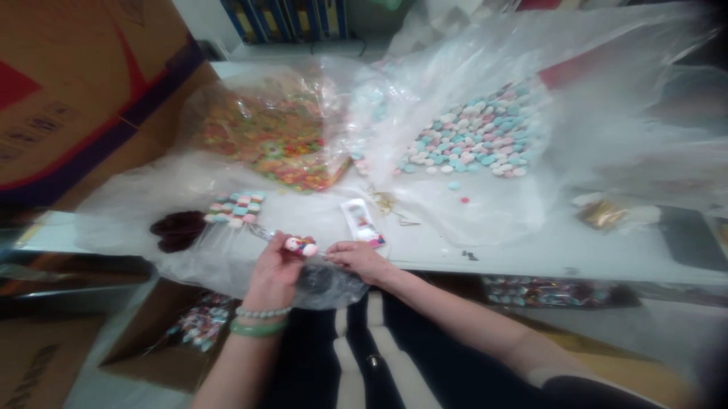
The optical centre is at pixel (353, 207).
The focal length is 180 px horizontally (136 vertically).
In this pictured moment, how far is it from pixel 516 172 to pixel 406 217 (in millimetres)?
328

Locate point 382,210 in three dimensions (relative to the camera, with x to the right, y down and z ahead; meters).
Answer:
(0.070, 0.011, 0.432)

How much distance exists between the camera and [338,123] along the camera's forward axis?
489 millimetres

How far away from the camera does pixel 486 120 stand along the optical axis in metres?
0.482

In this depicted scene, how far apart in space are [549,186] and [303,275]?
60.5 centimetres

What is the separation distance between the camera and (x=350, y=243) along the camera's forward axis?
31.8cm

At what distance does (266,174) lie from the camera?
482 mm

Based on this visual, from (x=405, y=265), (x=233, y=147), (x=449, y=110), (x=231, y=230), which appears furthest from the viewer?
(x=233, y=147)

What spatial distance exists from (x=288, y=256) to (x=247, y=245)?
0.501ft

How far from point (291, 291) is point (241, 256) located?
18.3 cm

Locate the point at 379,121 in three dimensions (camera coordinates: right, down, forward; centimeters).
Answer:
(6.4, -28.1, 45.1)

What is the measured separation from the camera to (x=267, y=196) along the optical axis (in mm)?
475

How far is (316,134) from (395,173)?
0.286 meters

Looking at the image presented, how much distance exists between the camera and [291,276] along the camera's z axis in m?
0.287

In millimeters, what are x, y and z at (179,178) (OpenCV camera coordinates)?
(-401, -86, 416)

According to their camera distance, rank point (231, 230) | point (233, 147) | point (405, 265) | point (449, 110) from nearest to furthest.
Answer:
point (405, 265) < point (231, 230) < point (449, 110) < point (233, 147)

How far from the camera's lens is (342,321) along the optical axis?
0.292 m

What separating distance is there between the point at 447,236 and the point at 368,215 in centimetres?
18.7

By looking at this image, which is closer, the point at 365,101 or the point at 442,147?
the point at 365,101

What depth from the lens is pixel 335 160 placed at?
448 millimetres

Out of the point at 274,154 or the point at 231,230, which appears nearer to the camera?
the point at 231,230

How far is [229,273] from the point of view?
0.333 metres

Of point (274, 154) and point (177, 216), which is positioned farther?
point (274, 154)
